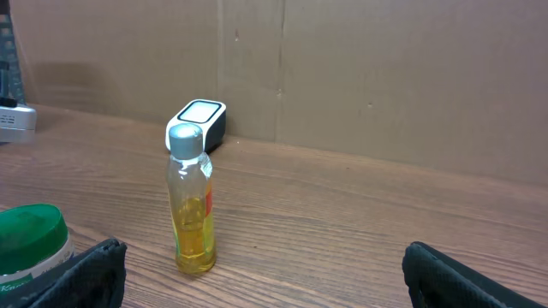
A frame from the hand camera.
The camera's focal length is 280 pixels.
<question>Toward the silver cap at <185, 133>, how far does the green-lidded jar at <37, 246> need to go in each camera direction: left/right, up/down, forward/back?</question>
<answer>Right by 11.6 cm, then up by 9.6 cm, then forward by 2.6 cm.</answer>
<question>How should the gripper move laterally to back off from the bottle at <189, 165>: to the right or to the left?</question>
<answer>Right.</answer>
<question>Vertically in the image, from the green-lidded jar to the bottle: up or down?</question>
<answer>Up.</answer>
